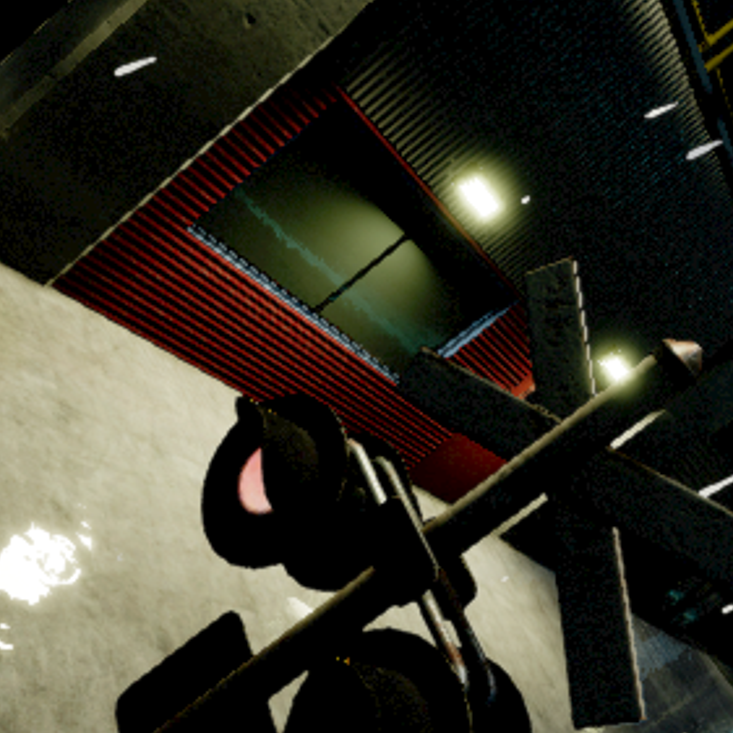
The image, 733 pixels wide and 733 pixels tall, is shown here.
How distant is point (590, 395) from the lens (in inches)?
73.6

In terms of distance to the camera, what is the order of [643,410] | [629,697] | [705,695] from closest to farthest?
1. [629,697]
2. [643,410]
3. [705,695]

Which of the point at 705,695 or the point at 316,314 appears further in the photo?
the point at 705,695

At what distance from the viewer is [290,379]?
26.7 ft

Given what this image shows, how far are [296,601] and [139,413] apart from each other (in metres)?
1.71

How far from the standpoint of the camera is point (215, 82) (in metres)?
5.69

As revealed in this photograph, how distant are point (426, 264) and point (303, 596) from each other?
10.7 feet

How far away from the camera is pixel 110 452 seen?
220 inches

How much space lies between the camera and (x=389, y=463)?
2114 millimetres

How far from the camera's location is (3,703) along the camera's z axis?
3.72 metres

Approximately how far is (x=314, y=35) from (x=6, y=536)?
3.53 metres

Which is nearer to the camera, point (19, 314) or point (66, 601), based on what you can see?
point (66, 601)

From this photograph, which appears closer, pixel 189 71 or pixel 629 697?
pixel 629 697

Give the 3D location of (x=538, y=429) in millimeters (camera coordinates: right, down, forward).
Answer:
(409, 148, 1891)

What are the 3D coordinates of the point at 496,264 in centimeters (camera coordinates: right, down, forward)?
(131, -97, 800)

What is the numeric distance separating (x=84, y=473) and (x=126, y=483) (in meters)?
0.32

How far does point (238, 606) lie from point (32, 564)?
4.82 feet

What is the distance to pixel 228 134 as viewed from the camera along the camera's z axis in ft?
20.4

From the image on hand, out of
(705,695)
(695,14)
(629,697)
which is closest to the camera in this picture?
(629,697)

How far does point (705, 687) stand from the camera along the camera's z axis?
55.3ft

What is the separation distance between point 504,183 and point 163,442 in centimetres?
359

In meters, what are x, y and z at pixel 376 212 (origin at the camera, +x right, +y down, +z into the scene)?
(0.15, -1.30, 7.27)

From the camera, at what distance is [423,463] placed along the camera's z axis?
33.2 ft
